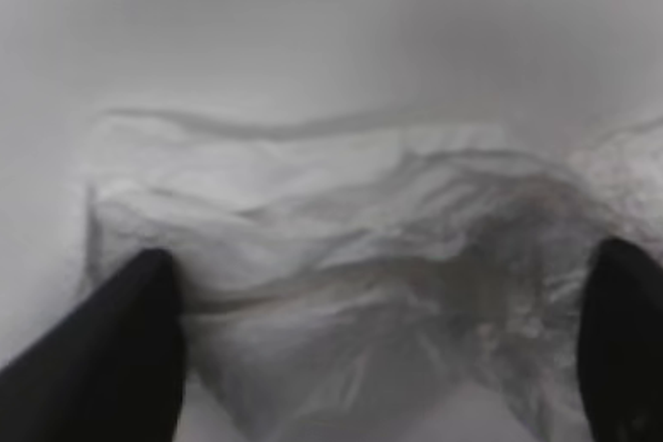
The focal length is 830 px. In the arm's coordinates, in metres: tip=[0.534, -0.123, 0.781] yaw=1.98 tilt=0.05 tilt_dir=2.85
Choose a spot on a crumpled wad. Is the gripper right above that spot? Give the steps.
Crumpled wad: at (493, 260)
Where the gripper would land: (385, 318)
Gap right in the picture ≈ 0.015 m
Gap up in the picture ≈ 0.010 m
Picture right, in the arm's axes = (cos(yaw), sin(yaw)) = (cos(1.98), sin(1.98)) = (-0.398, 0.917)
Picture up, in the arm's axes = (-sin(yaw), cos(yaw)) = (-0.917, -0.398)
Move = gap right × picture right + gap up × picture up = 0.015 × (-0.398, 0.917) + 0.010 × (-0.917, -0.398) = (-0.015, 0.010) m
Goal = tip + move = (0.534, -0.123) + (-0.015, 0.010) = (0.519, -0.113) m
Distance to move = √((-0.015)² + 0.010²) = 0.018 m
Lined up (within 0.02 m)? 0.018 < 0.02, so yes
